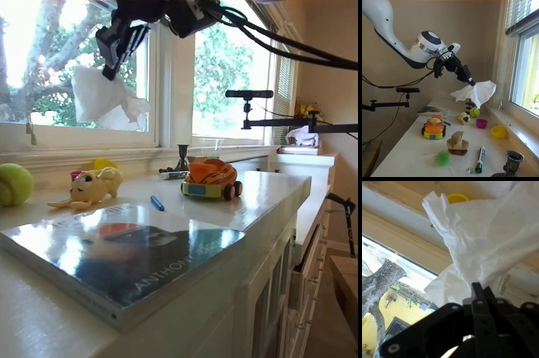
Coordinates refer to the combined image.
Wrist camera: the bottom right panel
(1) I want to know how far the cup @ x=457, y=198 is from the spot at x=477, y=307. In centimetres, please. Return JSON.
Solution: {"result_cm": 29.4}
(2) I want to know how far the spot at x=434, y=258 is from the spot at x=428, y=321. In centimetres, please. Return JSON.
Solution: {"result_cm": 32.2}
(3) I want to know how far the spot at x=410, y=233 is from the spot at x=481, y=324. In centimetres, please. Return JSON.
Solution: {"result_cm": 37.3}
(4) I want to know how far the spot at x=416, y=263 is from the spot at x=446, y=310. In centimetres, please. Return JSON.
Solution: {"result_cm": 31.7}
(5) Is the spot at x=416, y=263 farther from the camera than the cup @ x=457, y=198, or is it the other way around? Return JSON.
Solution: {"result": "spot at x=416, y=263"}
(6) Can you see whether the spot at x=410, y=233 or the spot at x=481, y=324 is farther from the camera? Return JSON.
Solution: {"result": "spot at x=410, y=233"}
(7) The spot at x=446, y=310 and the spot at x=434, y=258: which of them is farther from the lens? Return JSON.
Solution: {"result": "spot at x=434, y=258"}
